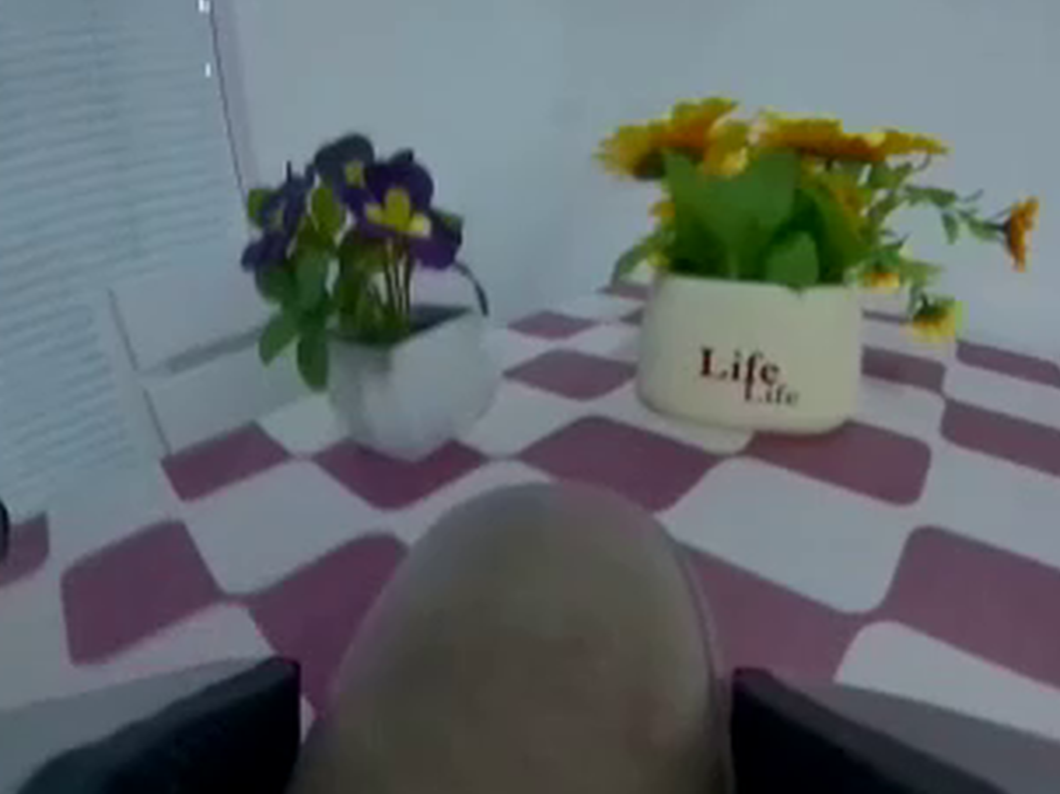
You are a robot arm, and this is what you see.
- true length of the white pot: 0.109 m
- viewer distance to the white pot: 0.226 m
